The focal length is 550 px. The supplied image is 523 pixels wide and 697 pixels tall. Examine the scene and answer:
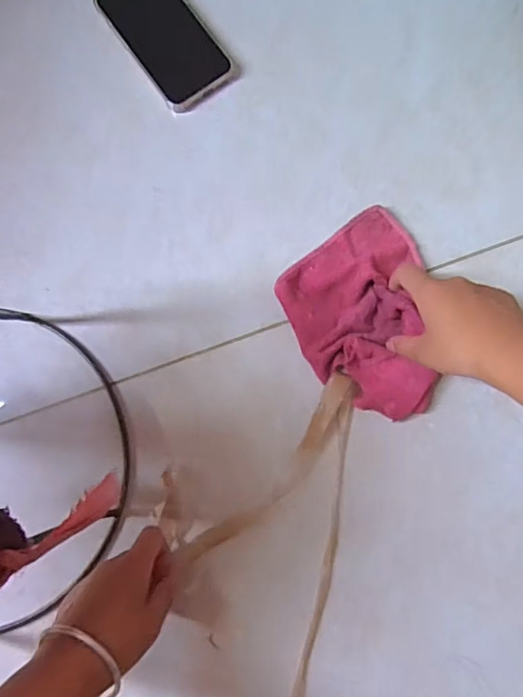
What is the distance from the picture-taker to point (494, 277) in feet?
1.631

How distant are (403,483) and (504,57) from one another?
411 mm

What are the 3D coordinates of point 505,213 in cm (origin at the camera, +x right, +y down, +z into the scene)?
(22.1, -12.2, 49.4)

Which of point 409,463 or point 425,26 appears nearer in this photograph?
point 409,463

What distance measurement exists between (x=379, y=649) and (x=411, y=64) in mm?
526

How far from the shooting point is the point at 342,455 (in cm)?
46.9

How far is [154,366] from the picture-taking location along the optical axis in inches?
19.35

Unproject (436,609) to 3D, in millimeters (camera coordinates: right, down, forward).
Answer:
(145, 215, 450)

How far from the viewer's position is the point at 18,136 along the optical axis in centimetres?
54.4

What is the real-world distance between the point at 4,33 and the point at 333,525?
56.9 centimetres

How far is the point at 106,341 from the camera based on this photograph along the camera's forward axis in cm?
49.6

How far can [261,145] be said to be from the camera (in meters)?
0.520

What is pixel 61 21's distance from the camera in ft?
1.772

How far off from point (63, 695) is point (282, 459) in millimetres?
227

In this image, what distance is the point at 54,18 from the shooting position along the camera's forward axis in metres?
0.541

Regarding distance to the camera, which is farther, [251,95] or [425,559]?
[251,95]

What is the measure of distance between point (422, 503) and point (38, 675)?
309 millimetres

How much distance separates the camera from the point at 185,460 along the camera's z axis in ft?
1.558

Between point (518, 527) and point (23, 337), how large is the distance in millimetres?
459

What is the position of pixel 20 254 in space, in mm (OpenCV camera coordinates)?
(-228, -88, 520)

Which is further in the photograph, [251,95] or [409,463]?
[251,95]
